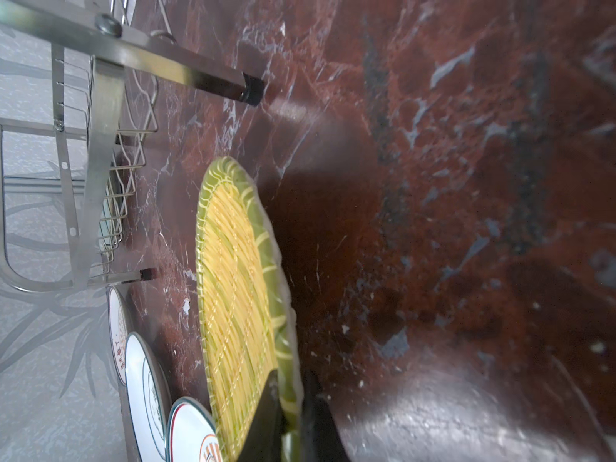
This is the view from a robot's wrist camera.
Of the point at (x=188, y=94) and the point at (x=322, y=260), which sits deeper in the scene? The point at (x=188, y=94).
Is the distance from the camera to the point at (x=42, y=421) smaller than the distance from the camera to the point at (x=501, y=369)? No.
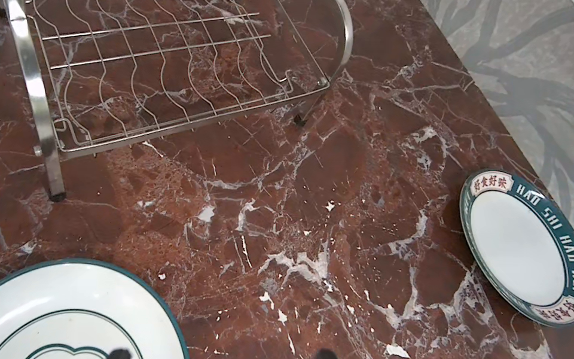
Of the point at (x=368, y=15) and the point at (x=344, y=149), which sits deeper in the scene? The point at (x=368, y=15).
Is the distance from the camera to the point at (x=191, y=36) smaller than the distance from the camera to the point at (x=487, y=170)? Yes.
